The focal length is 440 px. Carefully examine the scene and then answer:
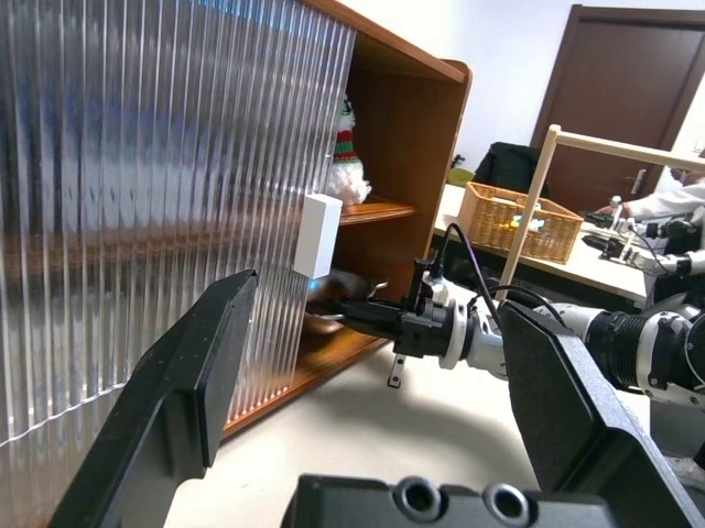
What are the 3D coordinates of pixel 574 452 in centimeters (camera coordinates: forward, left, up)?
(7.5, -3.9, -3.3)

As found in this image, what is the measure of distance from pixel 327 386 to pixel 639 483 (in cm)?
38.8

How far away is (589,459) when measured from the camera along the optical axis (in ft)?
0.24

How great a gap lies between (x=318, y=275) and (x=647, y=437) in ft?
0.87

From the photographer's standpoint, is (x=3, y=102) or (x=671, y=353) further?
(x=671, y=353)

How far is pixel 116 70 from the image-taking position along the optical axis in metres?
0.18

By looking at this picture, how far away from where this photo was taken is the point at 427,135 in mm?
474

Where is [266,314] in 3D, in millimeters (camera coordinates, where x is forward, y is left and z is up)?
(318, 64, -36)

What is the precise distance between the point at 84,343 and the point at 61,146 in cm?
9.2

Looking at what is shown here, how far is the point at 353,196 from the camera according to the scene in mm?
379

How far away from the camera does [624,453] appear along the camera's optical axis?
0.224 ft

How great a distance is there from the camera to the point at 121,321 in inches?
8.69

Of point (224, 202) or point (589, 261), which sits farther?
point (589, 261)

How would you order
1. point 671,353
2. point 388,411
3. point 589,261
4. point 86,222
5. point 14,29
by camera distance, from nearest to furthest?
point 14,29 → point 86,222 → point 671,353 → point 388,411 → point 589,261

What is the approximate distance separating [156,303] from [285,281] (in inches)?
4.06

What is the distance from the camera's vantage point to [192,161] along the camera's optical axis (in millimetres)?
225

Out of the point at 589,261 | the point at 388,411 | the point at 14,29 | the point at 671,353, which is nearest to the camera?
the point at 14,29

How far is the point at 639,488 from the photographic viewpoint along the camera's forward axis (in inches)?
2.59

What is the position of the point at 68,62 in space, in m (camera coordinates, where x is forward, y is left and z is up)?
(0.167, 0.111, 0.079)

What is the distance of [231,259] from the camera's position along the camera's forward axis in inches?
10.67

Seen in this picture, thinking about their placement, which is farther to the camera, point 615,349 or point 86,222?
point 615,349

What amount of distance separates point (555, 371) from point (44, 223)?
0.20m

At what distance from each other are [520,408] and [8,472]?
0.731 ft
